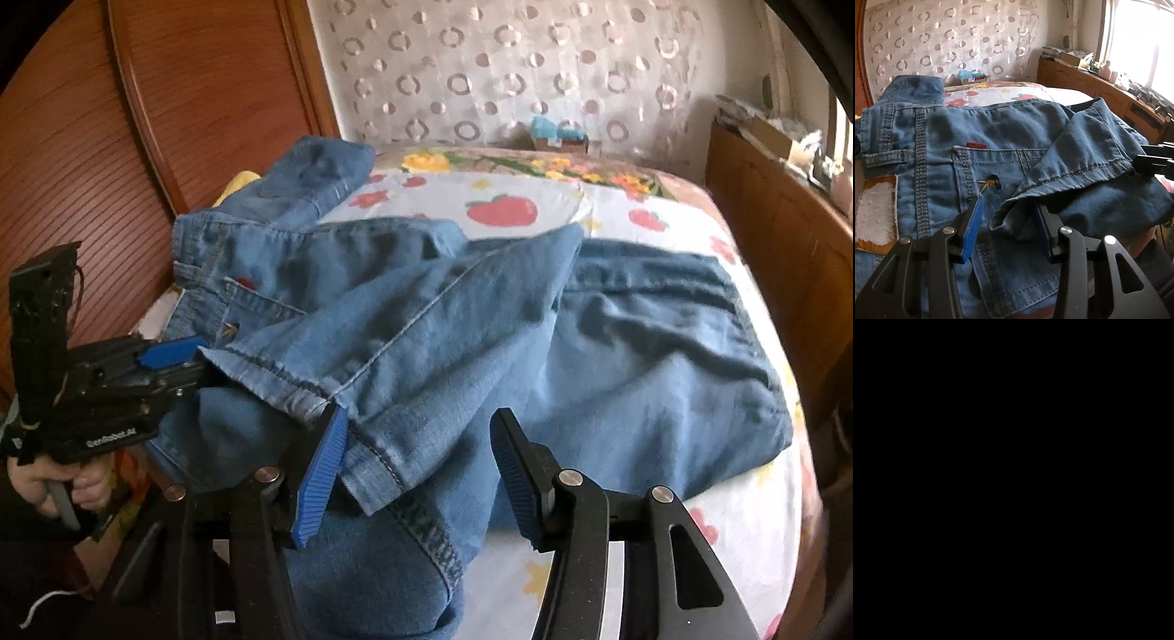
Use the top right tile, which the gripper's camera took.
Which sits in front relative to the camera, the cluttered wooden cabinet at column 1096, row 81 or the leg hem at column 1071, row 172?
leg hem
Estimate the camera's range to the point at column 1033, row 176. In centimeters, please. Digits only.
12.7
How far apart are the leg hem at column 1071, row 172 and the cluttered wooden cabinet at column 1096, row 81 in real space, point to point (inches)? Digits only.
62.1
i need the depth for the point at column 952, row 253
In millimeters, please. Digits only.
59
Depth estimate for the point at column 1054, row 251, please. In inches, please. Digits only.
2.5
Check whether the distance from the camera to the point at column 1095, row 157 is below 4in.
No.
